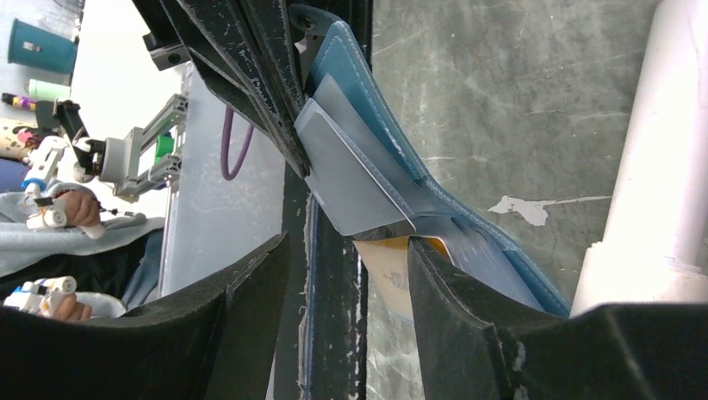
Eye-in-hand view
Question: Out of the surface at 490,154 and the surface at 214,197, which is closer in?
Answer: The surface at 490,154.

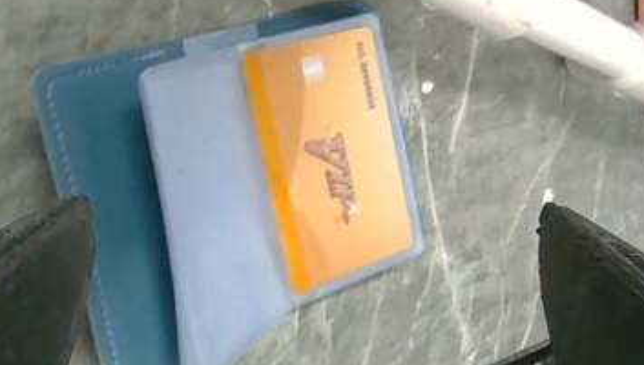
Question: Out of the surface at 223,327 and the surface at 382,325, which is closer in?
Answer: The surface at 223,327.

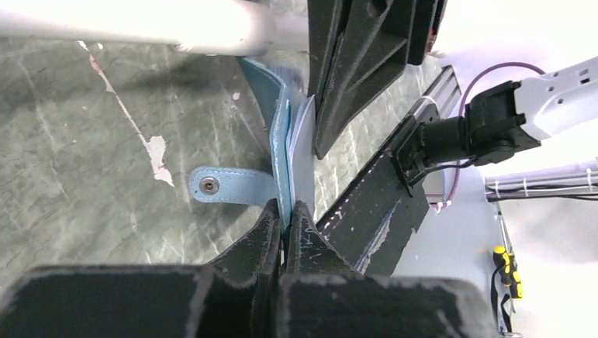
Question: Out of the surface at 588,201 and the surface at 448,122, which is closer in?
Answer: The surface at 448,122.

